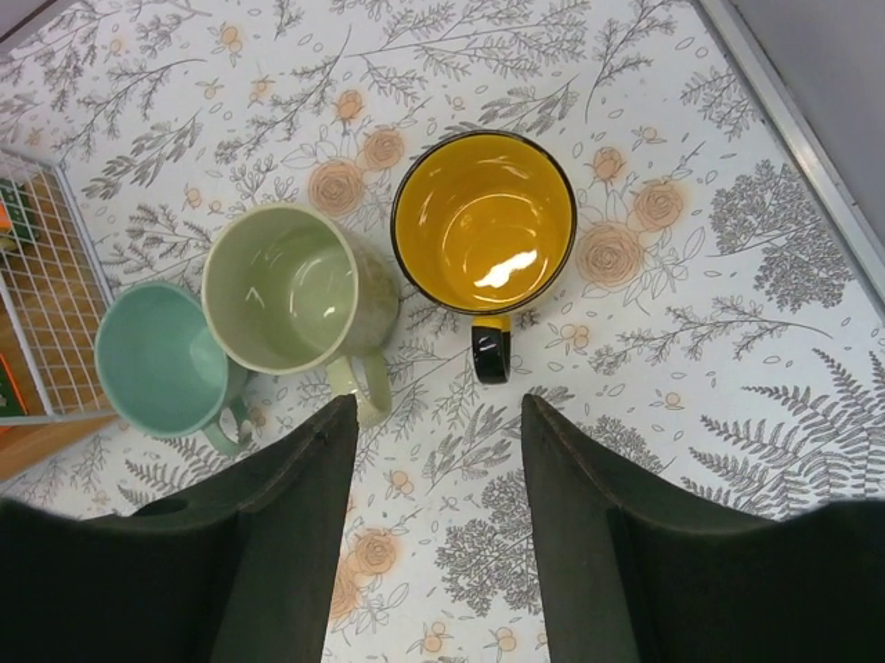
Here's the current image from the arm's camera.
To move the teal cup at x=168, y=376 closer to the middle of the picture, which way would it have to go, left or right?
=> Right.
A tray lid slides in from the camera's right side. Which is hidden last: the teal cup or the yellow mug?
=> The teal cup.
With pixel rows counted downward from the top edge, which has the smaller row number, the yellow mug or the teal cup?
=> The yellow mug.
